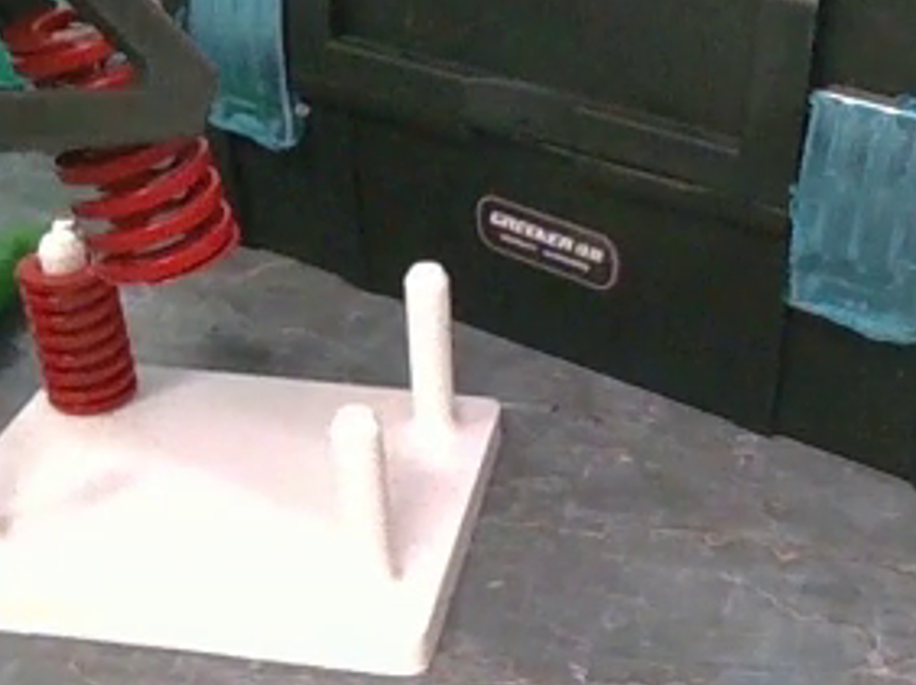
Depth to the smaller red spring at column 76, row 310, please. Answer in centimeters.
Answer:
39.7 cm
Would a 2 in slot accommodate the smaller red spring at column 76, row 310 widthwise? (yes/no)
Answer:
yes
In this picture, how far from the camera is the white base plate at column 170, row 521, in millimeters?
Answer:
378 mm
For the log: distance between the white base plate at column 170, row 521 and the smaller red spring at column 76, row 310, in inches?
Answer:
3.0 in
